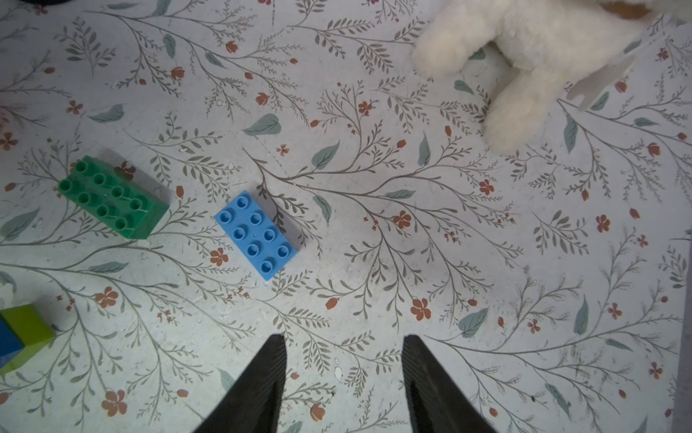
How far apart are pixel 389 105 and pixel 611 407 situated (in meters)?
0.339

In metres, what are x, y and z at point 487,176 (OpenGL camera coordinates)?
(0.144, 0.033, -0.240)

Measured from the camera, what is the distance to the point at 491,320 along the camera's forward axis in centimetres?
22.4

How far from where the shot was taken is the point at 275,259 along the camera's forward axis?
0.192 m

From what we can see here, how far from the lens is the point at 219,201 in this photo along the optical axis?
0.212 metres

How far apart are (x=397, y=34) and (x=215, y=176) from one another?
0.224m

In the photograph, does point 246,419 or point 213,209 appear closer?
point 246,419

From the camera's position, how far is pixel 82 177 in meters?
0.185

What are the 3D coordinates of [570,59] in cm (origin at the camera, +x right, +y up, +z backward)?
(16.0, 10.0, -17.0)

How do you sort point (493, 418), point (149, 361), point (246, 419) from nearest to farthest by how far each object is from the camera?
point (246, 419)
point (149, 361)
point (493, 418)

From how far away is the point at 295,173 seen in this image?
0.729 feet

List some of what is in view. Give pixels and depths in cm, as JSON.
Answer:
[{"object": "light-blue brick", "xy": [256, 234], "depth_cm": 19.3}]

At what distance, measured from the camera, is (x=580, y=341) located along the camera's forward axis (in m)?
0.231

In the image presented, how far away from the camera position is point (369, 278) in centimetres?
21.7

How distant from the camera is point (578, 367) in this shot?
0.228m

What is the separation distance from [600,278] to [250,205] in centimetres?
34.0

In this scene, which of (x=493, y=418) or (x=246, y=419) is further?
(x=493, y=418)

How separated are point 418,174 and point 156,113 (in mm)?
244
